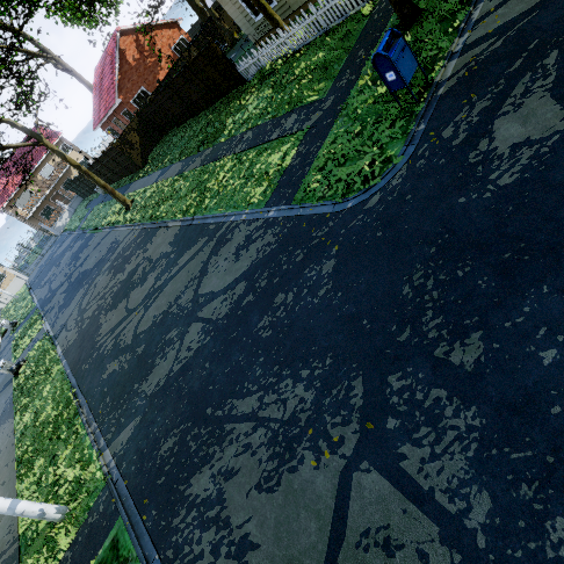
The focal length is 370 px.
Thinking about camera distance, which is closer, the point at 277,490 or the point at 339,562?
the point at 339,562

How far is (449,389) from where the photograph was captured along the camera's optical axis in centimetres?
407

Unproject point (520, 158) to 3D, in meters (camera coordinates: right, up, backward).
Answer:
(3.30, 1.71, -4.90)

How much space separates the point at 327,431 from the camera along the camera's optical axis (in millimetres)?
4949

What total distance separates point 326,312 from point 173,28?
40.3 m

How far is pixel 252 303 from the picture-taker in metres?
7.89

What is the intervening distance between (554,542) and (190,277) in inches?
380

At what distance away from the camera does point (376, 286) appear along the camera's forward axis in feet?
18.5

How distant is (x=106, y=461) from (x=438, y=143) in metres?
9.74

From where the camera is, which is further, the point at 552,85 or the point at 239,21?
the point at 239,21

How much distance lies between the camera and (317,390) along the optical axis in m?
5.43

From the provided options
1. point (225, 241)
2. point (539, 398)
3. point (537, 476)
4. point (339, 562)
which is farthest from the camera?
point (225, 241)

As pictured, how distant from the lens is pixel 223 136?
16444mm

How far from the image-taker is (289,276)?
24.3 feet

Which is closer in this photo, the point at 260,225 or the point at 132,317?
the point at 260,225

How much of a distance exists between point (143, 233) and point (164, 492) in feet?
44.0

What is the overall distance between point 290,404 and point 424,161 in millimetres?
4630

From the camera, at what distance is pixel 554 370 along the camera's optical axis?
3444 millimetres

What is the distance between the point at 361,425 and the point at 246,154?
35.2ft

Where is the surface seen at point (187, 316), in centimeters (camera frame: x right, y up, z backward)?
(-242, -87, -979)

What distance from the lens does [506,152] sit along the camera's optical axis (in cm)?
512

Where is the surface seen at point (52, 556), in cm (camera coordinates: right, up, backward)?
(-472, -566, -816)

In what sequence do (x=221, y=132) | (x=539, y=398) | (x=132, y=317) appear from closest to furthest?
(x=539, y=398) < (x=132, y=317) < (x=221, y=132)
